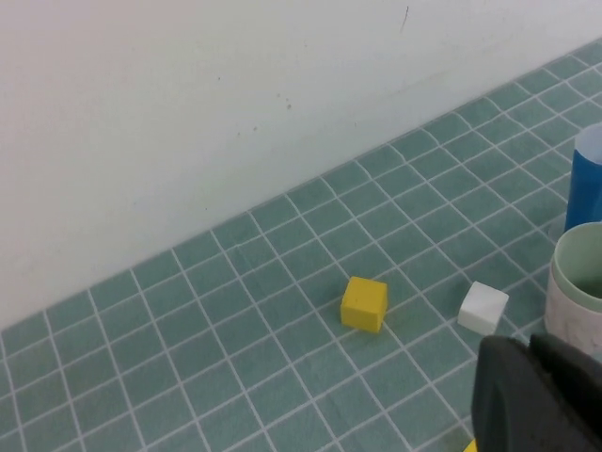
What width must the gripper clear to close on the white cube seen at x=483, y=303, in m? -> 0.033 m
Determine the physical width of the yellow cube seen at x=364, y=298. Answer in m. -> 0.041 m
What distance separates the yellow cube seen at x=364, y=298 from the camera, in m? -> 0.526 m
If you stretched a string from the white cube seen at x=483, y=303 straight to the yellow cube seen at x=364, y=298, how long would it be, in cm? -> 10.6 cm
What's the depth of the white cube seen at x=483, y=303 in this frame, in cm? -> 51.5 cm
